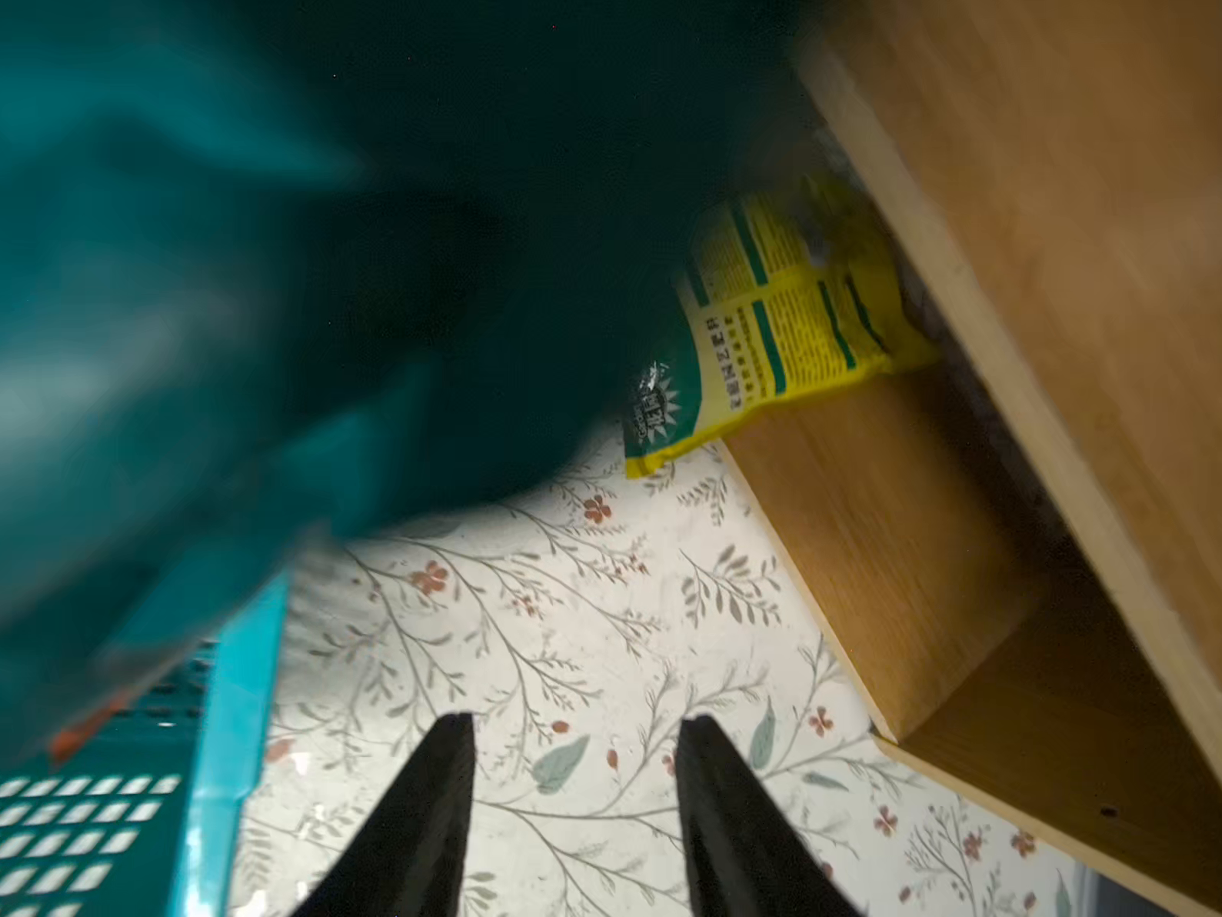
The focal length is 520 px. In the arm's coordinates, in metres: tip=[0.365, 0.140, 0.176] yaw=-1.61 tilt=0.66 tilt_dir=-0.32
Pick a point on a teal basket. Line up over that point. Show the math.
Teal basket: at (239, 711)
Where the gripper would land: (513, 617)
Error right in the image ≈ -0.084 m
Error up in the image ≈ -0.010 m
Image right, in the arm's axes = (cos(yaw), sin(yaw)) = (cos(-1.61), sin(-1.61)) = (-0.039, -0.999)
Image up, in the arm's axes = (-sin(yaw), cos(yaw)) = (0.999, -0.039)
Move = error right * image right + error up * image up = -0.084 * (-0.039, -0.999) + (-0.010) * (0.999, -0.039) = (-0.007, 0.084) m
New position = tip + move = (0.365, 0.140) + (-0.007, 0.084) = (0.358, 0.224) m
Length of the move = sqrt((-0.007)^2 + 0.084^2) = 0.084 m
Lined up before moving (within 0.02 m)? 0.084 >= 0.02, so no
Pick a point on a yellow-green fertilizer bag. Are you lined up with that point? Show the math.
Yellow-green fertilizer bag: at (783, 330)
Where the gripper would land: (513, 617)
Error right in the image ≈ 0.124 m
Error up in the image ≈ 0.132 m
Image right, in the arm's axes = (cos(yaw), sin(yaw)) = (cos(-1.61), sin(-1.61)) = (-0.039, -0.999)
Image up, in the arm's axes = (-sin(yaw), cos(yaw)) = (0.999, -0.039)
Move = error right * image right + error up * image up = 0.124 * (-0.039, -0.999) + 0.132 * (0.999, -0.039) = (0.127, -0.129) m
New position = tip + move = (0.365, 0.140) + (0.127, -0.129) = (0.492, 0.011) m
Length of the move = sqrt(0.127^2 + (-0.129)^2) = 0.181 m
Lined up (within 0.02 m)? 0.181 >= 0.02, so no
